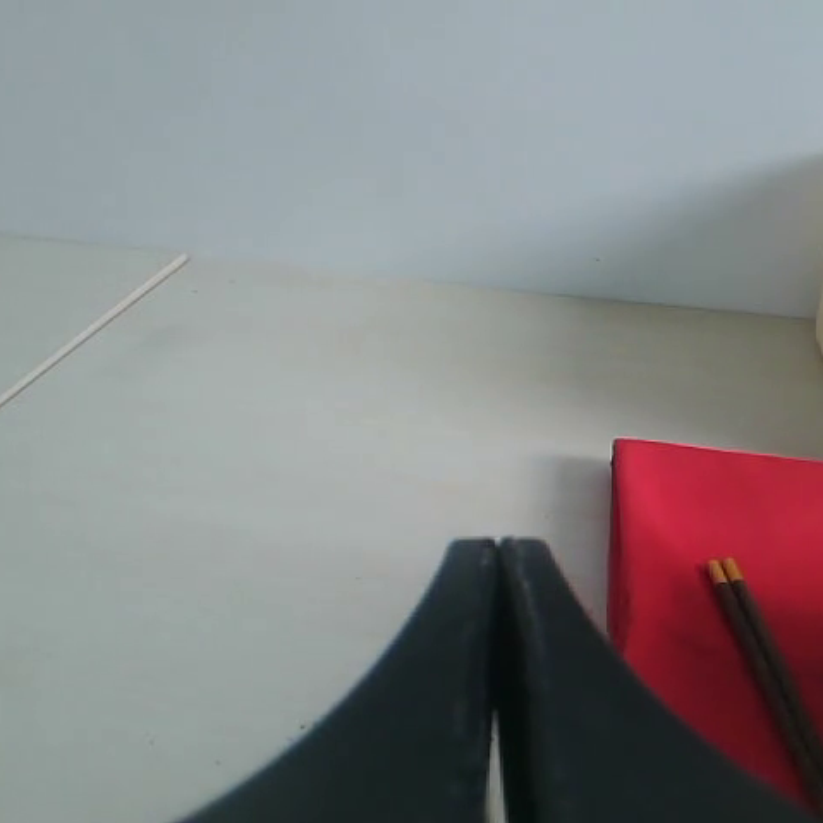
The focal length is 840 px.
How far past the fingertips, in the pointing direction, is the cloth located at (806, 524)?
(1) 6.5 in
(2) 9.9 in
(3) 4.3 in
Answer: 2
Need the left-right offset of the cloth wrt the fingertips.
(1) 5.7 in to the left
(2) 5.7 in to the right
Answer: 2
